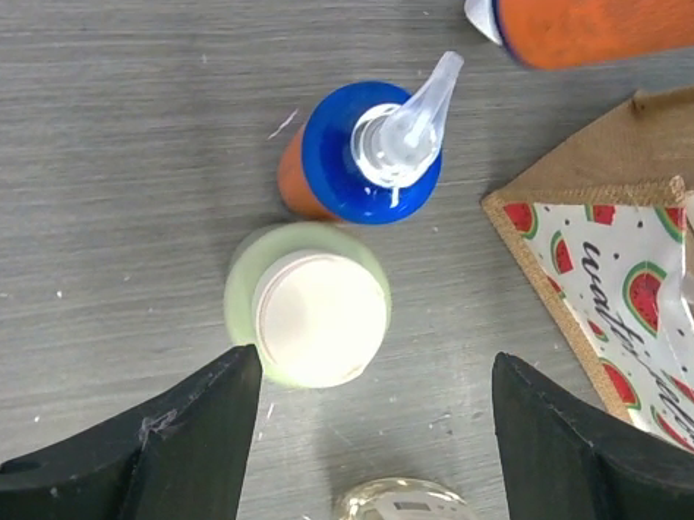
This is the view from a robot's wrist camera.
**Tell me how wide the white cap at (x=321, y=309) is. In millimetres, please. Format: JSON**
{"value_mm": 47}

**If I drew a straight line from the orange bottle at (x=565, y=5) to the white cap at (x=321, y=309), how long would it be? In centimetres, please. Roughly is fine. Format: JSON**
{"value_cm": 15}

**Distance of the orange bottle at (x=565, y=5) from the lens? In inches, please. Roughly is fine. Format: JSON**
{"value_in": 8}

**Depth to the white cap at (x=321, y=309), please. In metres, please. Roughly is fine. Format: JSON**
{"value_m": 0.20}

